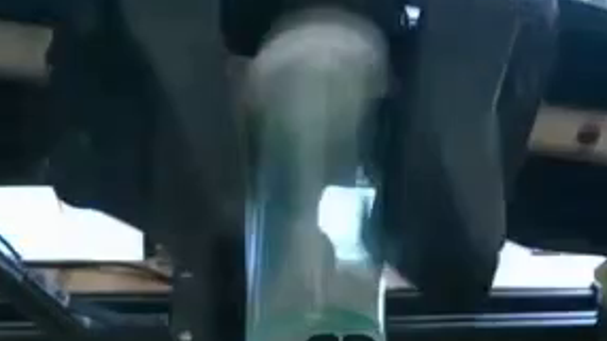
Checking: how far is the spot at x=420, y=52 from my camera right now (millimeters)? 130
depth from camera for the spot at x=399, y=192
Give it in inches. 4.6
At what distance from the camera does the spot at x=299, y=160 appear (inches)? 4.9
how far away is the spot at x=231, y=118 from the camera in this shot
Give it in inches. 4.5
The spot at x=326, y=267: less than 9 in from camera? yes
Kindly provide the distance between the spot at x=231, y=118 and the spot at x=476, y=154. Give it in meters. 0.040
